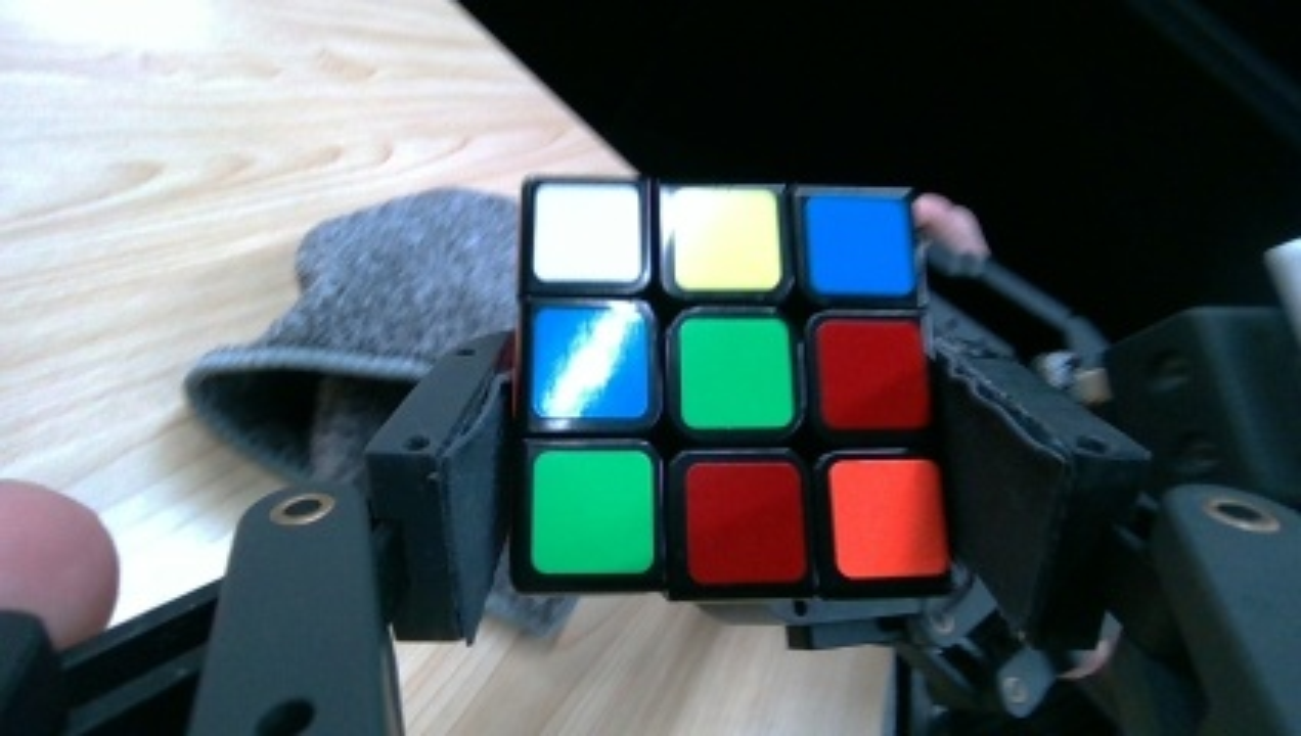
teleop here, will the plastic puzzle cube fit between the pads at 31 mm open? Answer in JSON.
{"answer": false}
